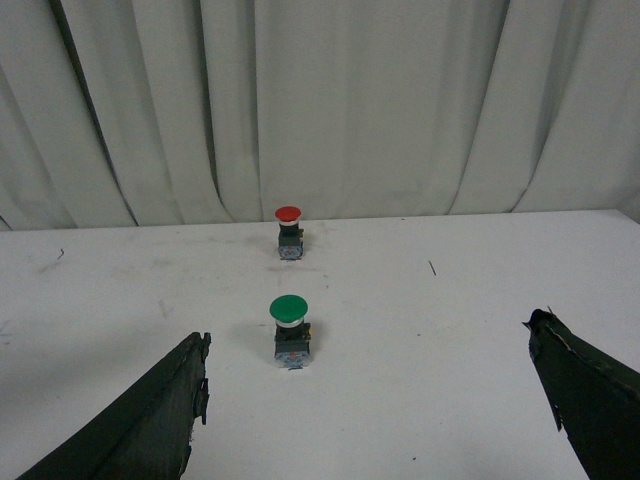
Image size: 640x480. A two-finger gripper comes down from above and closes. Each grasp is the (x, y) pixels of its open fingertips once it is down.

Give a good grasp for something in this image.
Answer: [[269, 230], [308, 230]]

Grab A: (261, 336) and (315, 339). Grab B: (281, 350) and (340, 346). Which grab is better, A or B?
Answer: A

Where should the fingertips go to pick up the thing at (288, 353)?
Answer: [[262, 332], [318, 326]]

